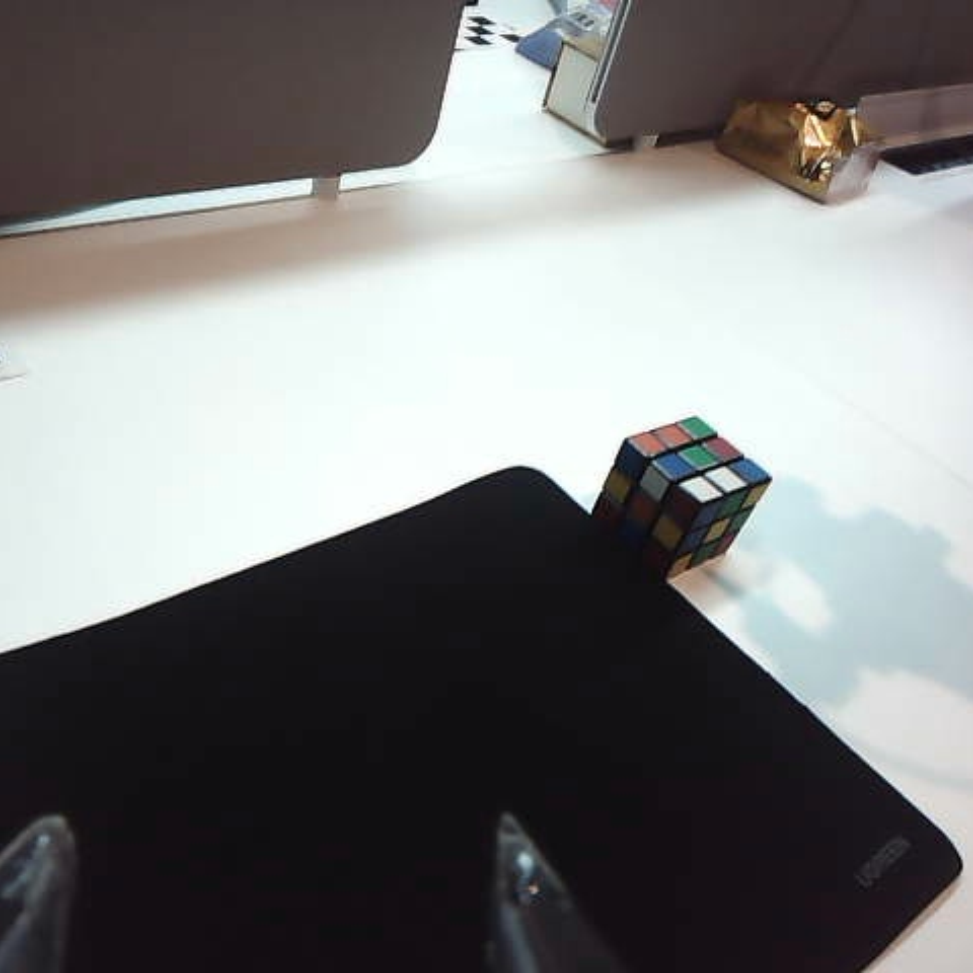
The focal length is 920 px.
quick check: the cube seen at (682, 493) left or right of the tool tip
right
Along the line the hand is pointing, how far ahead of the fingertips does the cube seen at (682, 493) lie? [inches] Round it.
14
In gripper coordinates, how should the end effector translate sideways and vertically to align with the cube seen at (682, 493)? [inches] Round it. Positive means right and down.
(7, 6)
